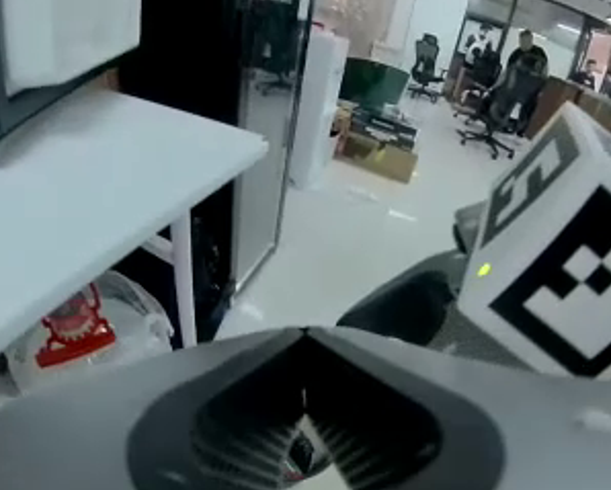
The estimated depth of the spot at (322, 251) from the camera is 1.372 metres.
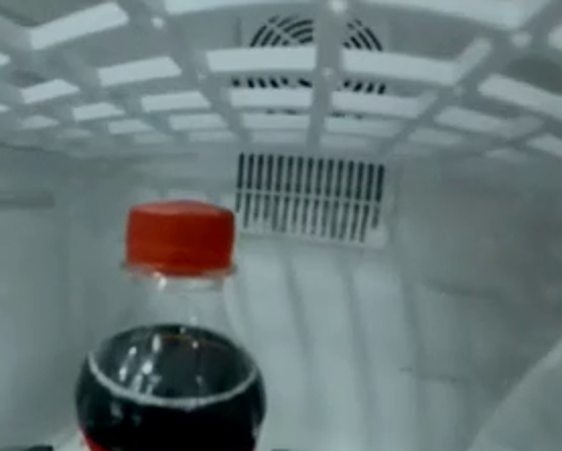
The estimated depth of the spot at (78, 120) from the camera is 0.124 metres.
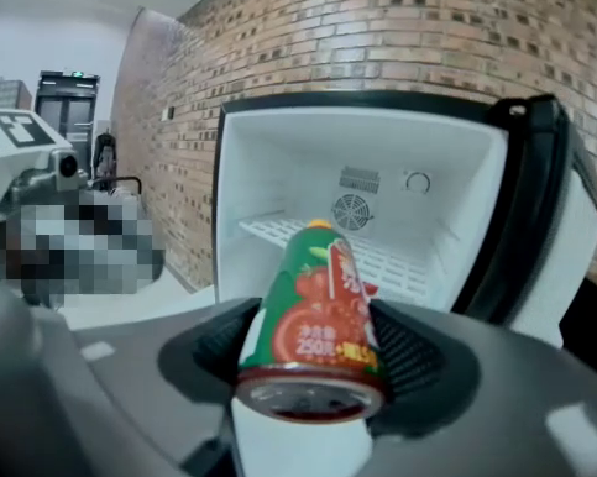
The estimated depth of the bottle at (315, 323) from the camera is 0.076 metres.
